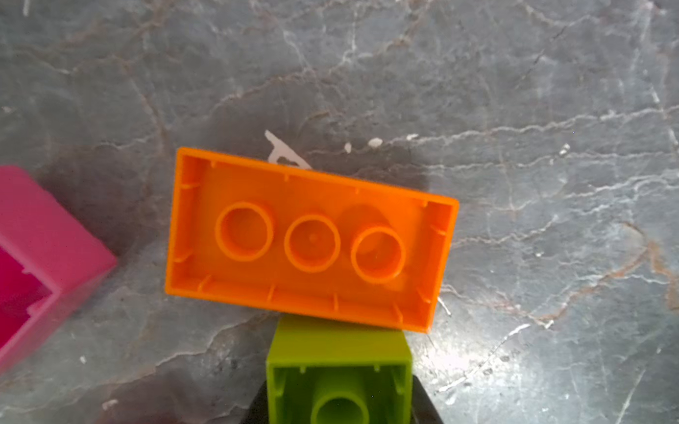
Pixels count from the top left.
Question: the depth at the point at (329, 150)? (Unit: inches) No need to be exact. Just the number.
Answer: 3

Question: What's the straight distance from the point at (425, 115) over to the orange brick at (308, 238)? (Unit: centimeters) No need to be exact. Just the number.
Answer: 4

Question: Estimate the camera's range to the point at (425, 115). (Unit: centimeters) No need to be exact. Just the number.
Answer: 9

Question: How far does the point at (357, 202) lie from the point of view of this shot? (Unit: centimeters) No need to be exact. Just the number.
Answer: 8

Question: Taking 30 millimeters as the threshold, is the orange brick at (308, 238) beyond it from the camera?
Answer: Yep.

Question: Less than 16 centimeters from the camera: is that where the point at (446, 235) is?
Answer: Yep.

